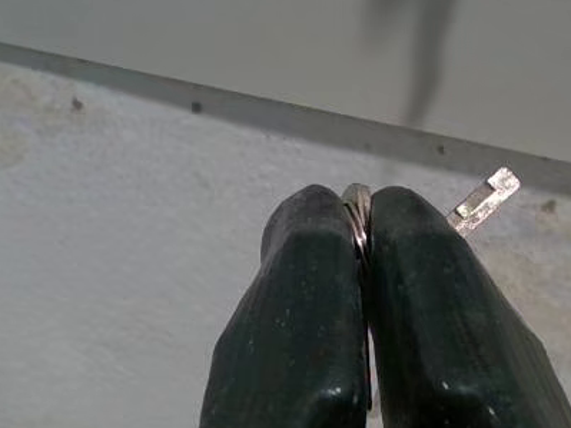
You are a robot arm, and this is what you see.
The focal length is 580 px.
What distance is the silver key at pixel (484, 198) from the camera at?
About 135 mm.

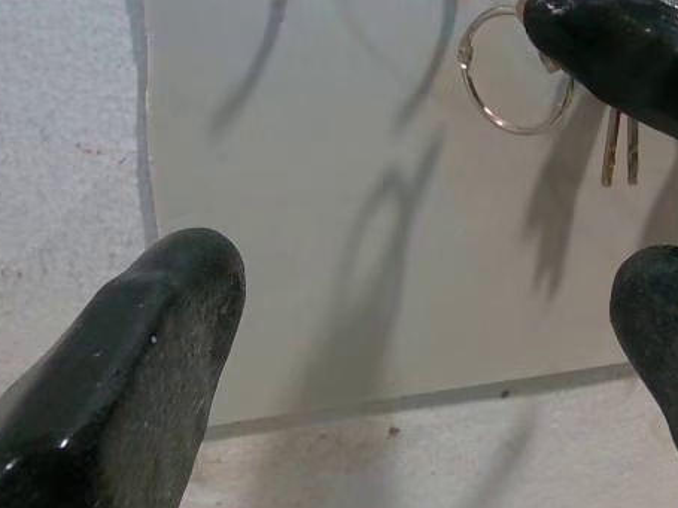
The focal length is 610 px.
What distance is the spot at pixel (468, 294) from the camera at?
About 252 mm.

